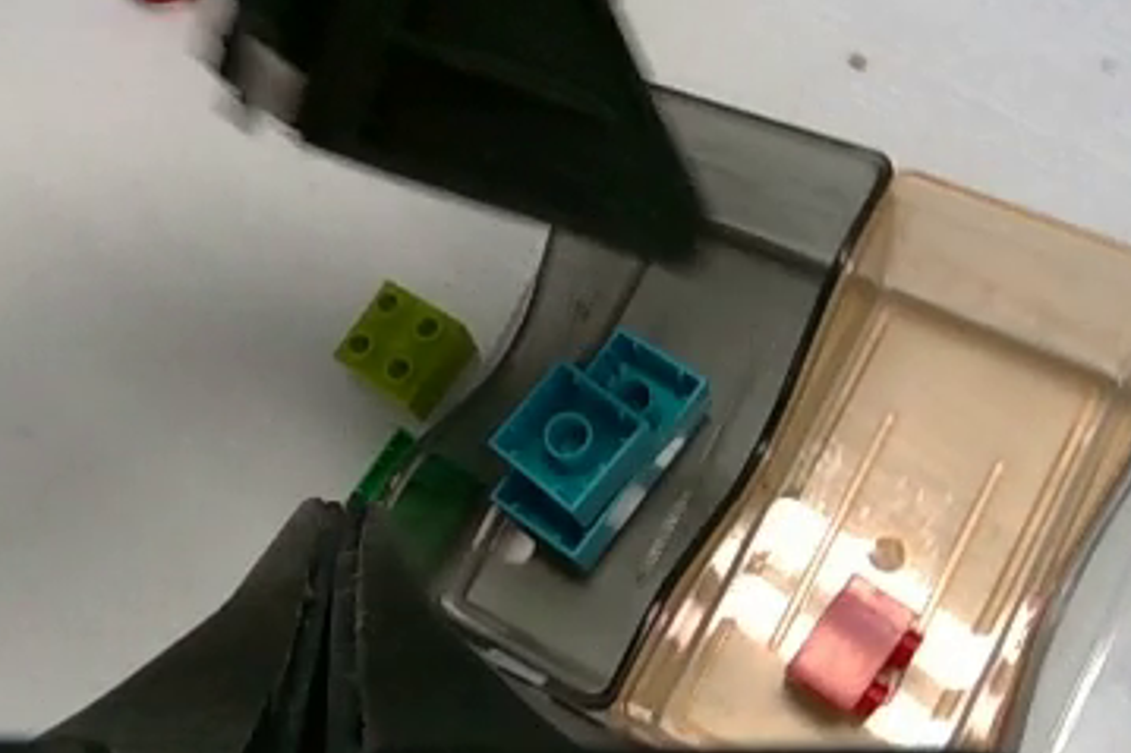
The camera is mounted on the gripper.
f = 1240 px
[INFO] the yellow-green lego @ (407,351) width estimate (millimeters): 36
